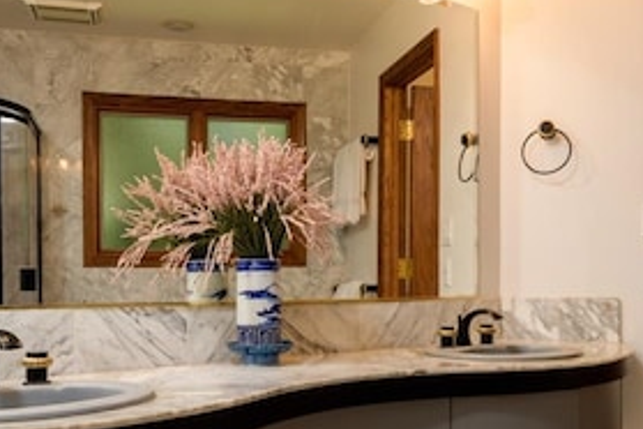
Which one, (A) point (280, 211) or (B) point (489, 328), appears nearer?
(A) point (280, 211)

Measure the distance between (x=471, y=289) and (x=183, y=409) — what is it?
1.67 metres

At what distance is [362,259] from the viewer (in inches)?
98.6

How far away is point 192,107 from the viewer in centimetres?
218

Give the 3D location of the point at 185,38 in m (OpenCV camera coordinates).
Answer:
(-0.36, -0.47, 2.19)

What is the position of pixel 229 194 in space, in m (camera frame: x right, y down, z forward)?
(-0.24, -0.05, 2.13)

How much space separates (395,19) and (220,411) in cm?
167

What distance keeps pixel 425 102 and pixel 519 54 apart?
48 cm

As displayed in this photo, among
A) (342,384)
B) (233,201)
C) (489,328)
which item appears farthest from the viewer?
(489,328)

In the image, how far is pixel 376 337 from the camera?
8.30 feet

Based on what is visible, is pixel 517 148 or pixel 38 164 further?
pixel 517 148

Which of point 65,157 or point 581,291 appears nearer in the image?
point 65,157

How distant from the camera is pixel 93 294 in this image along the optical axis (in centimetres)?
195

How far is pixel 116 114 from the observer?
2.04 m

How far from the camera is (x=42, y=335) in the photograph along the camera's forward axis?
1846 millimetres

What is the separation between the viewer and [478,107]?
2.90m

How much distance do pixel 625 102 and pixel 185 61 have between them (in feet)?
5.20

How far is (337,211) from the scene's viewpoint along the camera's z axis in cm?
241

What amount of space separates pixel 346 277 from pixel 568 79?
115 centimetres

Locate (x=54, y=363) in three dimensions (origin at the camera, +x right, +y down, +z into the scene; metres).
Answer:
(-0.62, 0.35, 1.84)

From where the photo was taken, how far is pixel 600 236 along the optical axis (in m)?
2.82

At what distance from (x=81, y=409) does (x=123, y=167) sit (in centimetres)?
86

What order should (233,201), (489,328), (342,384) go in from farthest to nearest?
(489,328)
(233,201)
(342,384)
